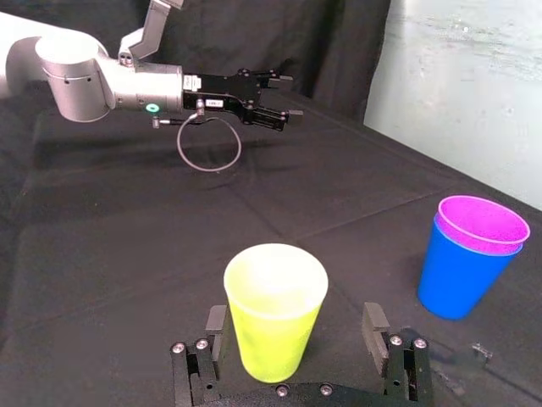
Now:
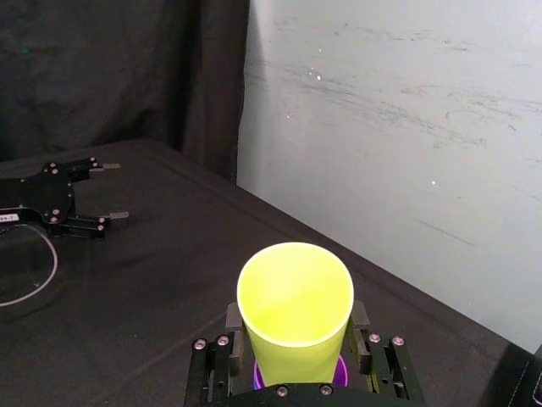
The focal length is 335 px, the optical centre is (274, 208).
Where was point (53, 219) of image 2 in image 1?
[250, 106]
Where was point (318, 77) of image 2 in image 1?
[465, 29]
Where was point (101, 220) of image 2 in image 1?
[283, 113]
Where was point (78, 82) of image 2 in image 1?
[237, 31]
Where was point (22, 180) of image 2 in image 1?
[226, 78]
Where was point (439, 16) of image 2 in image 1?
out of view
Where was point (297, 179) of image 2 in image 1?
[422, 139]
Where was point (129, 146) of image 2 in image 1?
[269, 92]
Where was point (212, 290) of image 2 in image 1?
[359, 195]
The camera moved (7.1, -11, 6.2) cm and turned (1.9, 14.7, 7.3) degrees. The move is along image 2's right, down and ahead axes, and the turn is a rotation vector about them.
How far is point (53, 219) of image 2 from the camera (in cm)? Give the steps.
Same point in image 1: (250, 106)
Lens distortion: small
With the camera's turn undone = (250, 106) rotated by (-1.9, -14.7, -7.3) degrees = (148, 122)
Disparity in y = 122 - 219 = -97 px
Pixels from centre = 122 - 208 = -86 px
Depth = (focal length * move down - pixels from centre * move ahead) / disparity = (335 * (-11) - (-86) * 6.2) / (-97) = (-3685 - (-533.2)) / (-97) = -3151.8 / (-97) = 32.5 cm
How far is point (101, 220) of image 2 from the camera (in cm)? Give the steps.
Same point in image 1: (283, 113)
Lens distortion: small
With the camera's turn undone = (283, 113) rotated by (-1.9, -14.7, -7.3) degrees = (184, 127)
Disparity in y = 127 - 220 = -93 px
Pixels from centre = 127 - 208 = -81 px
Depth = (focal length * move down - pixels from centre * move ahead) / disparity = (335 * (-11) - (-81) * 6.2) / (-93) = (-3685 - (-502.2)) / (-93) = -3182.8 / (-93) = 34.2 cm
